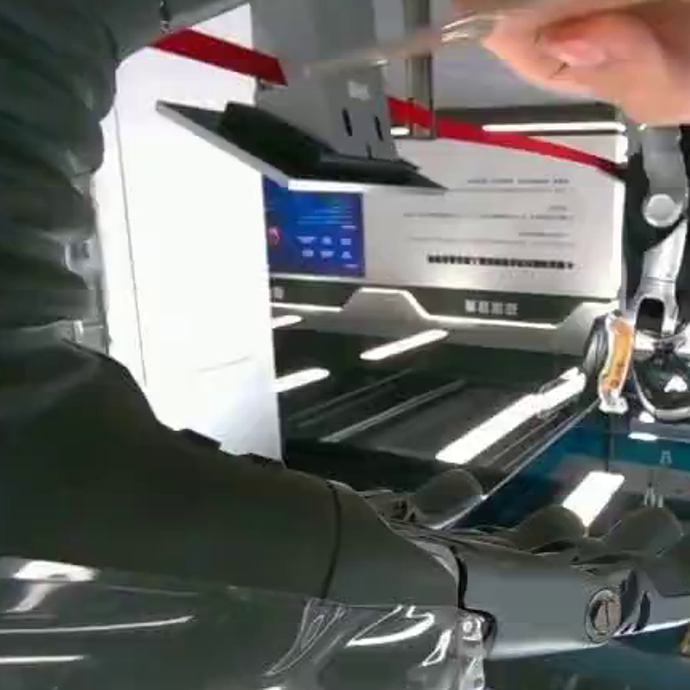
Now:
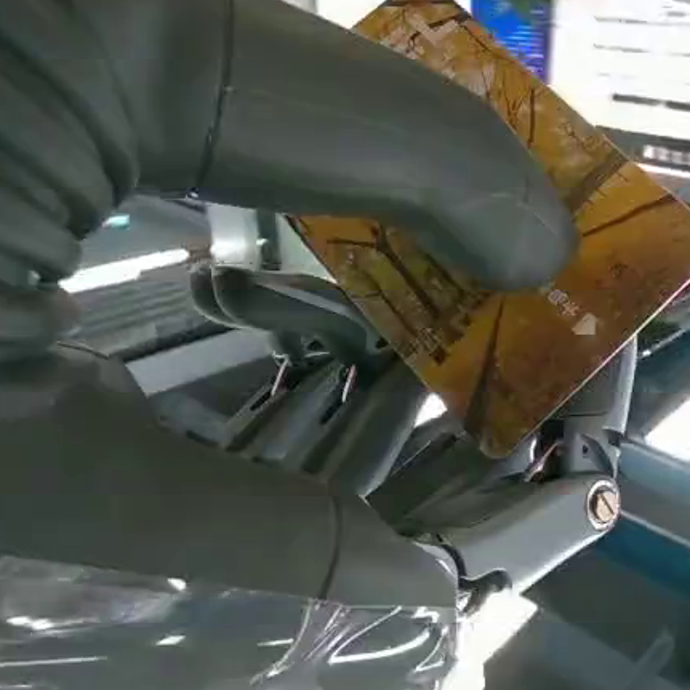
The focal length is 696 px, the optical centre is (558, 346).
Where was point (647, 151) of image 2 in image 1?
[468, 305]
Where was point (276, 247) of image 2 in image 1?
hidden
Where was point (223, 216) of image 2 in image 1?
out of view
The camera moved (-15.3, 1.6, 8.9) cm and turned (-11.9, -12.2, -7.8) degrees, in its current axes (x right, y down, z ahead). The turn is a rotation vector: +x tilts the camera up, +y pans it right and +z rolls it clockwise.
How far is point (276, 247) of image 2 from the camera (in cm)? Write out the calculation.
Same point in image 1: hidden, so can't triangulate
Estimated depth ≈ 366.5 cm
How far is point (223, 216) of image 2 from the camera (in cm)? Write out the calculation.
Same point in image 1: out of view, so can't triangulate
Estimated depth ≈ 384.1 cm
